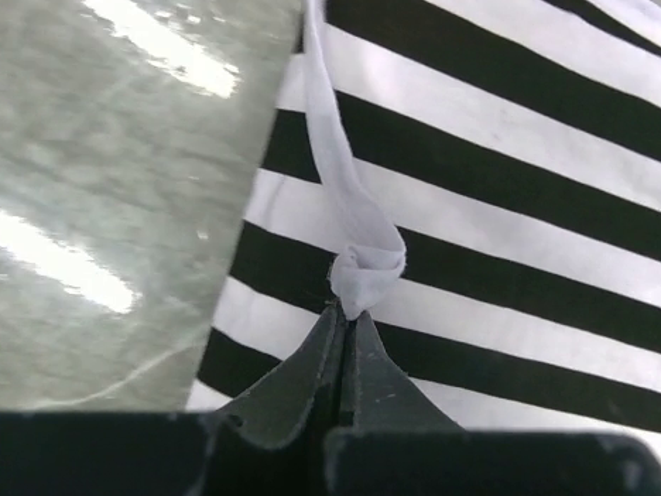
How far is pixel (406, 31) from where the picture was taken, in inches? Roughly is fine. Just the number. 8
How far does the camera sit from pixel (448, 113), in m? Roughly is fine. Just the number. 0.20
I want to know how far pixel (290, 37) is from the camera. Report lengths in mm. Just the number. 189
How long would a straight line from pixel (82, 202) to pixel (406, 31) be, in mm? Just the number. 125
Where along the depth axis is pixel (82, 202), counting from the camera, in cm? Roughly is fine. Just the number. 19
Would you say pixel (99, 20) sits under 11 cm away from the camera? no
